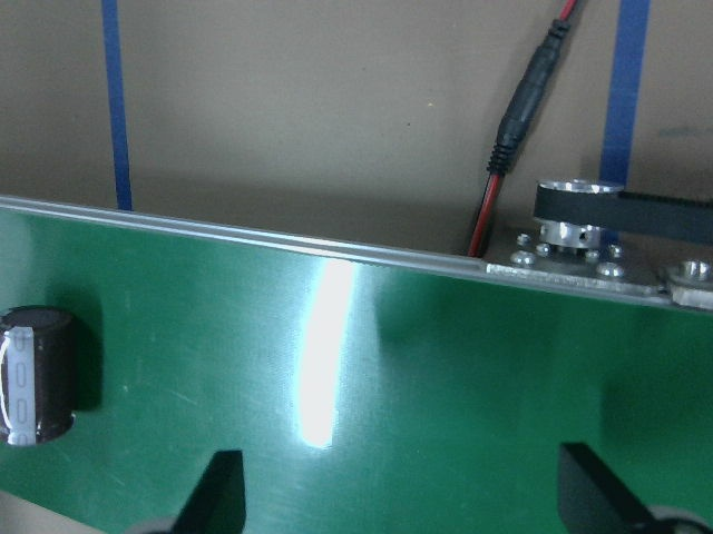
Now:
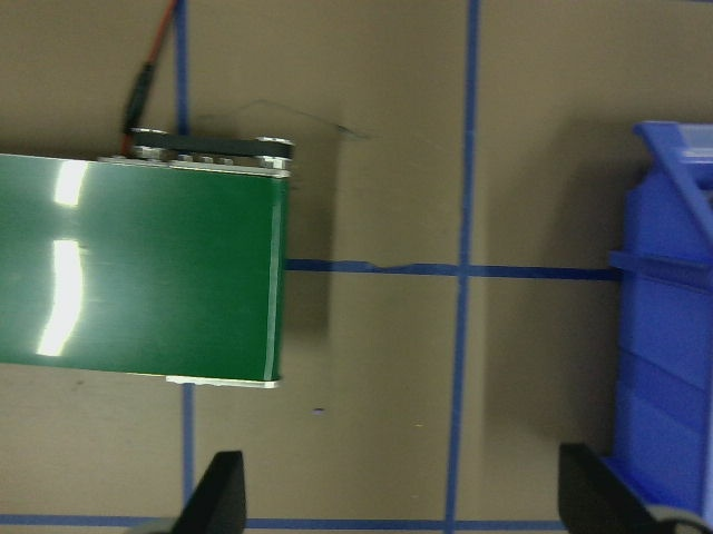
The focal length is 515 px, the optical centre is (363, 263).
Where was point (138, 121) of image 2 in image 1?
[523, 149]
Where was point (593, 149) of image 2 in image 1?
out of view
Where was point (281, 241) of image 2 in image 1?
out of view
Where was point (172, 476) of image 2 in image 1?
out of view
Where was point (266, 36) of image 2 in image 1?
out of view
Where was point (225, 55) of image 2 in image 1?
out of view
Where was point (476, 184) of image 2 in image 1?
out of view
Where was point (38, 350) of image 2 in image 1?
out of view
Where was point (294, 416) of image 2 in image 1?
out of view
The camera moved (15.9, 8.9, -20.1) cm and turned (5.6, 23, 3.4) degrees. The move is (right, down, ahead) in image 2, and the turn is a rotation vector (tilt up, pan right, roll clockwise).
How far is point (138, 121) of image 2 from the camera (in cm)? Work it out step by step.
In image 1: (523, 149)
Lens distortion: small
Corrected for the turn = (523, 149) rotated by (-5.6, -23, -3.4) degrees = (305, 202)
Disparity in x = 305 - 138 = 167 px
Pixels from centre = 305 - 363 = -58 px
Depth = (focal length * move right - pixels from centre * move ahead) / disparity = (515 * 15.9 - (-58) * (-20.1)) / 167 = (8188.5 - 1165.8) / 167 = 7022.7 / 167 = 42.1 cm
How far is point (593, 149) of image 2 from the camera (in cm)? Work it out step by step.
In image 1: out of view, so can't triangulate
Depth ~ 44.7 cm
